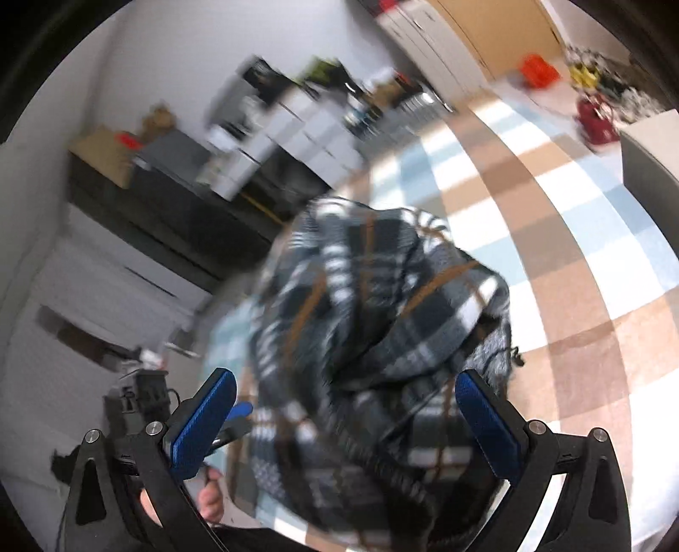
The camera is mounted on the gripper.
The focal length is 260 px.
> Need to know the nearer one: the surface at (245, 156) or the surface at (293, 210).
the surface at (245, 156)
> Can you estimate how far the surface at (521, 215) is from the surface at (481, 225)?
around 59 mm
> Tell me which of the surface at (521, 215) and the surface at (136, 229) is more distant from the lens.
the surface at (136, 229)
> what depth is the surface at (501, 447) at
around 62 mm
